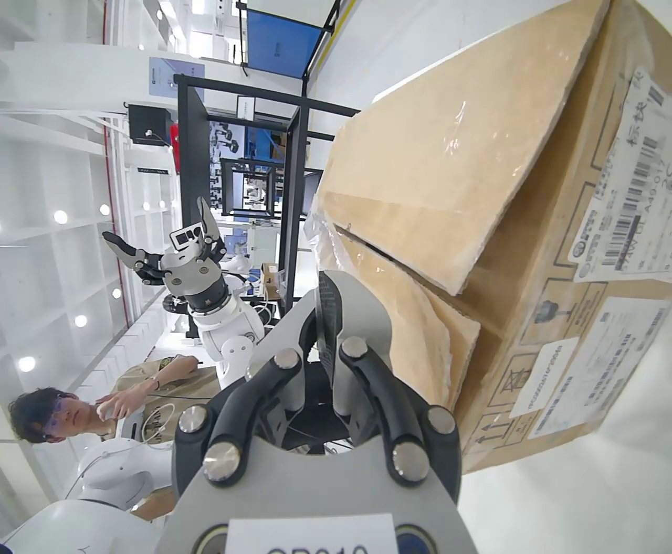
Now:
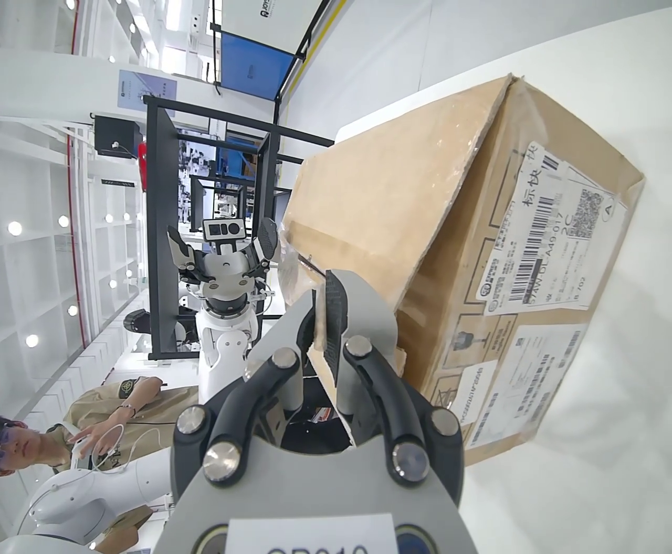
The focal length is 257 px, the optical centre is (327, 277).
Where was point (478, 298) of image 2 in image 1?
[569, 259]
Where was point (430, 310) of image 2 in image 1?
[507, 275]
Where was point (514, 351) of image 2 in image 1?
[597, 327]
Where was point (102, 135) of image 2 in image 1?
[135, 124]
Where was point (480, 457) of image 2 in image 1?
[541, 447]
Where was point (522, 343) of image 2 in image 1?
[607, 319]
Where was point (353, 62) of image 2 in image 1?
[382, 32]
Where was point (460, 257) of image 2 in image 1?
[553, 206]
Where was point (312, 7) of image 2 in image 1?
out of view
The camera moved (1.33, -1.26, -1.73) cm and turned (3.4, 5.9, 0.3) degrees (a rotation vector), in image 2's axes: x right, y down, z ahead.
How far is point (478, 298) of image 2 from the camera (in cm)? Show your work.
In image 1: (569, 259)
Lens distortion: too large to triangulate
Depth ~ 12.7 cm
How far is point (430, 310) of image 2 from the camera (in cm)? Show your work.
In image 1: (507, 275)
Lens distortion: too large to triangulate
Depth ~ 13.3 cm
